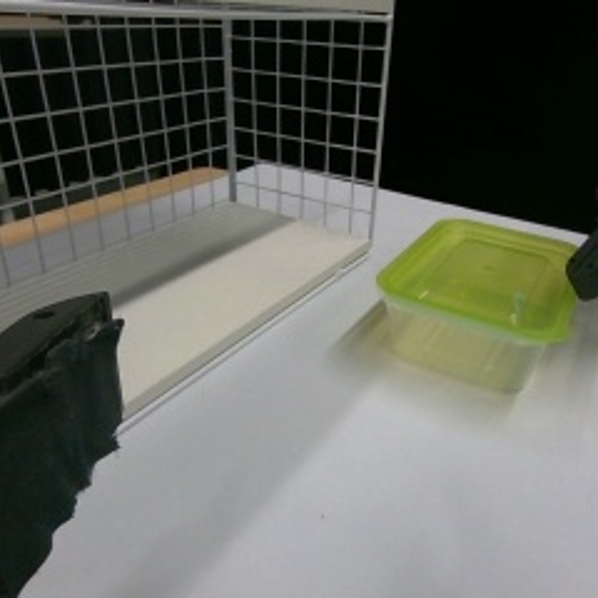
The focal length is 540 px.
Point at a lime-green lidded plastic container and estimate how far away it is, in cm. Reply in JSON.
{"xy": [477, 267], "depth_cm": 38.9}
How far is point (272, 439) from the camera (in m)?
0.272
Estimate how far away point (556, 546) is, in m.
0.225
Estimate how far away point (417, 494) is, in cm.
24.5
